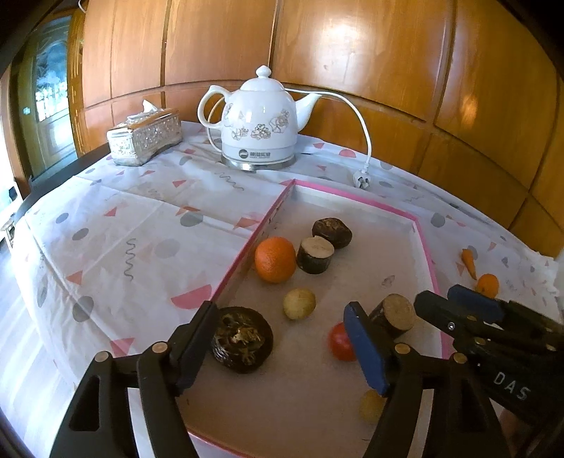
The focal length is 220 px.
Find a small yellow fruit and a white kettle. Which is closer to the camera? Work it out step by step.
Small yellow fruit: at (299, 304), depth ≈ 15.8 cm
White kettle: at (261, 122), depth ≈ 31.8 cm
Depths: 15.8 < 31.8
Answer: small yellow fruit
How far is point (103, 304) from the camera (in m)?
0.151
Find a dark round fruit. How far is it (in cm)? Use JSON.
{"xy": [242, 338], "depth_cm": 12.6}
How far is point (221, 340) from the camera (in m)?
0.125
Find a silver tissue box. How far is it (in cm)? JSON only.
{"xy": [144, 141], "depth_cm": 36.9}
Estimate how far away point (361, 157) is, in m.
0.422
